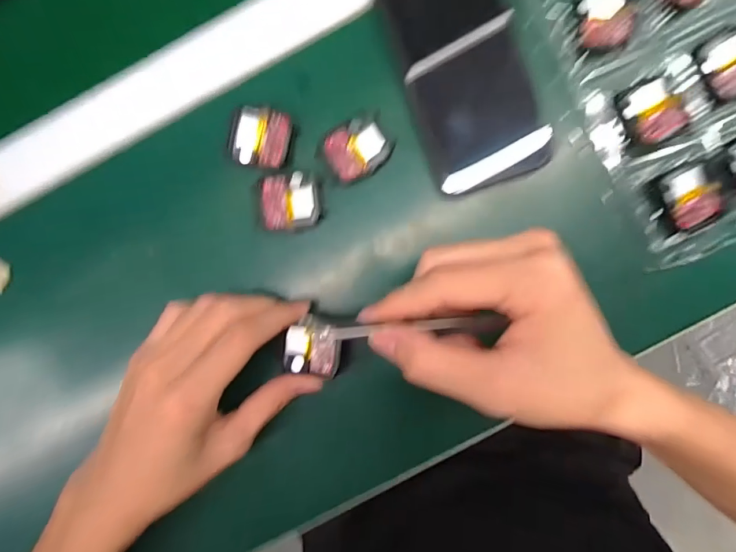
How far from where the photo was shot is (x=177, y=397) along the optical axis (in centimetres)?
21.9

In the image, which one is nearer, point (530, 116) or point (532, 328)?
point (532, 328)

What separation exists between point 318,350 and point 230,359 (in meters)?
0.059

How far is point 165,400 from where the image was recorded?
0.219 m

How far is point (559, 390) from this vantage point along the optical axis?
19.3cm

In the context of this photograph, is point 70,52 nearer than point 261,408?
No

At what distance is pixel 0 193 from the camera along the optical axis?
0.310 meters

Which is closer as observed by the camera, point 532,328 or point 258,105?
point 532,328

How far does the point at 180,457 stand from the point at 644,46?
385 mm

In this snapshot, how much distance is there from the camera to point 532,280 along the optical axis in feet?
0.614

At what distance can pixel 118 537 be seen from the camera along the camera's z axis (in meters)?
0.248

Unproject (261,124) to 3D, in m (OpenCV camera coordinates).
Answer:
(-0.072, -0.102, 0.286)

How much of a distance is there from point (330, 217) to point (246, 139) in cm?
7.7

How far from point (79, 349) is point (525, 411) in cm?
57.1

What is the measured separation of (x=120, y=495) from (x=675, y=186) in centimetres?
38.6

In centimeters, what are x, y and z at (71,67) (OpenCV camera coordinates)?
(-79.9, -56.2, 114.9)

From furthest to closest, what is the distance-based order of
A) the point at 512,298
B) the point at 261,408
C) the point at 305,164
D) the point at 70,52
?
the point at 70,52, the point at 305,164, the point at 261,408, the point at 512,298

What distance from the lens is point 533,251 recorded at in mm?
190

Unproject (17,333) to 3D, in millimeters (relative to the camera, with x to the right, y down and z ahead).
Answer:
(-365, 60, 444)

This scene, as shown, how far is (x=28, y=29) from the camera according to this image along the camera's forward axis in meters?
1.064

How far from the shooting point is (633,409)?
0.704 feet

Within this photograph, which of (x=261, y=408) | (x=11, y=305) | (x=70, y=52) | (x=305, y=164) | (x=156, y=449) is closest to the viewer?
(x=156, y=449)
